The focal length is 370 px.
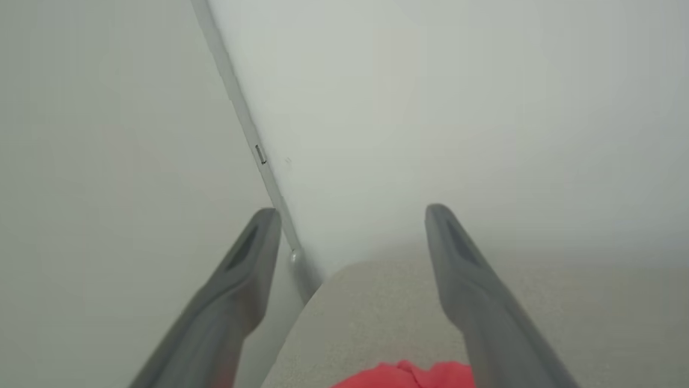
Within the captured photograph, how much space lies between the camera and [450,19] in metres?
0.445

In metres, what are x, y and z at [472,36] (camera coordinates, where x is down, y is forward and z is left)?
(-0.197, 0.445, -0.159)

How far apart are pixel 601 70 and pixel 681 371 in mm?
324

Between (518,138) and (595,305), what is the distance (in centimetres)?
23.4

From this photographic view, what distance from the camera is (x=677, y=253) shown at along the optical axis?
473mm

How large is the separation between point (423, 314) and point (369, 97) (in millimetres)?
313

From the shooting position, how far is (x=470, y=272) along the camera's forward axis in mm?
77

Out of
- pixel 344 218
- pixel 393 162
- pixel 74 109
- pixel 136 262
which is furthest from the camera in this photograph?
pixel 344 218

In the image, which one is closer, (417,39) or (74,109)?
(74,109)

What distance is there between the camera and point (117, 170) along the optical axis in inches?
16.19

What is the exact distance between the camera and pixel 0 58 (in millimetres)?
319

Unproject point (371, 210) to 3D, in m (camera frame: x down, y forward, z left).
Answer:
(0.029, 0.648, -0.048)

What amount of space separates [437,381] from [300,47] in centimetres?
46.5

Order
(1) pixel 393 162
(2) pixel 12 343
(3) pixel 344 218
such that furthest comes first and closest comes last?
(3) pixel 344 218
(1) pixel 393 162
(2) pixel 12 343

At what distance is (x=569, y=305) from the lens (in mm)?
350

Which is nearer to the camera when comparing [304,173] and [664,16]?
[664,16]

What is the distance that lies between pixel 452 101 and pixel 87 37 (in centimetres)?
42.8

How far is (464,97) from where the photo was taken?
48.6 cm

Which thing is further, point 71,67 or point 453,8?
point 453,8

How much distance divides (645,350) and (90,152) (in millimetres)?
552

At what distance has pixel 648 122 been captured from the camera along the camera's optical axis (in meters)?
0.412

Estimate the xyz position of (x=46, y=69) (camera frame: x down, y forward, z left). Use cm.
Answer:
(-11.7, 35.1, 27.9)

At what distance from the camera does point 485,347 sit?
6.5 centimetres
